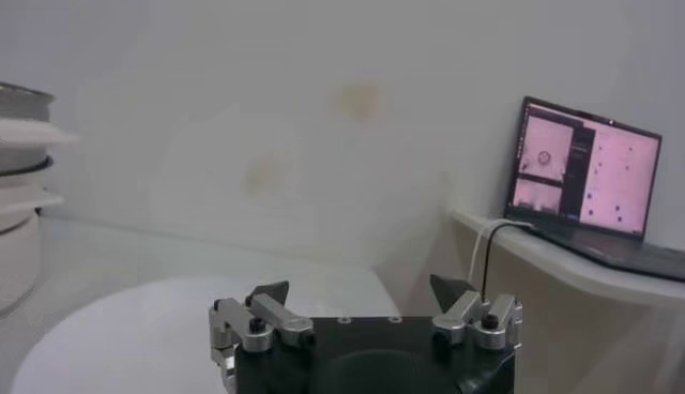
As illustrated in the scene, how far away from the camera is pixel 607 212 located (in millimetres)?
756

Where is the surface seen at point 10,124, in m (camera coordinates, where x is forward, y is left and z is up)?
(0.284, 0.272, 0.064)

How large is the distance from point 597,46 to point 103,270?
0.99m

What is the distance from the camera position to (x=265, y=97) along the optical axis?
634mm

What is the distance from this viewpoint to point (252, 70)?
0.62 m

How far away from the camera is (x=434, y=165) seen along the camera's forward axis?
0.71 metres

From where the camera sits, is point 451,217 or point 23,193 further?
point 451,217

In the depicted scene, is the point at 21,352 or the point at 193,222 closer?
the point at 21,352

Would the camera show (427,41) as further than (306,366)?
Yes

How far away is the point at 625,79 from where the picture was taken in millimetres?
756

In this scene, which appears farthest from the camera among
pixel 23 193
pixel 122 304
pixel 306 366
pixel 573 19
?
pixel 573 19

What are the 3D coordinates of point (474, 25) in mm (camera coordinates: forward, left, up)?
(677, -250, 345)

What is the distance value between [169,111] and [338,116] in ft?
0.98

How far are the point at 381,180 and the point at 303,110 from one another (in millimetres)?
201

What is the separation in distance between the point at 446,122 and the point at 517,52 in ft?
0.66

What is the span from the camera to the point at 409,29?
0.66 m

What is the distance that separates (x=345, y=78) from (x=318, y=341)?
0.58m

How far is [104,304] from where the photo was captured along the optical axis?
0.36 meters

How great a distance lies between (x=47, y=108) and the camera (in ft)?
1.19

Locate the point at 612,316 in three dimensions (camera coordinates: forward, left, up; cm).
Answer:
(83.1, -63.8, -26.8)

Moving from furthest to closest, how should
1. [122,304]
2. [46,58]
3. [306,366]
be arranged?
[46,58]
[122,304]
[306,366]

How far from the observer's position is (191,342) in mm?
369

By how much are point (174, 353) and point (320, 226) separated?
15.08 inches
